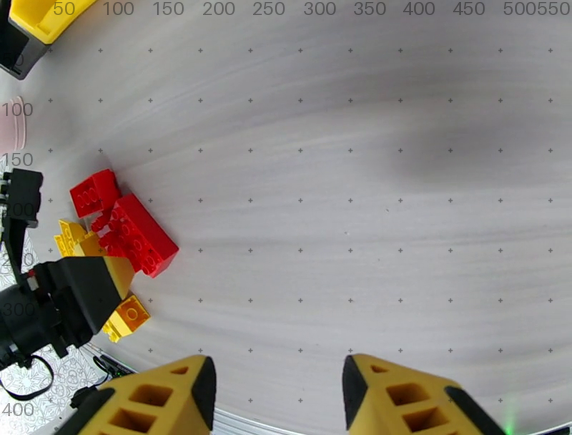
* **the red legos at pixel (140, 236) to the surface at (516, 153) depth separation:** 0.107 meters
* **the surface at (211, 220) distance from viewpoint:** 0.199 meters
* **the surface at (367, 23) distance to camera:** 0.113 meters
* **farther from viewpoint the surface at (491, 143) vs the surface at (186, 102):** the surface at (186, 102)
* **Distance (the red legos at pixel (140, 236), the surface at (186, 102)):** 0.107 meters
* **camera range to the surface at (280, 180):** 0.166 meters
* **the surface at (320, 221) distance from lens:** 0.165 meters
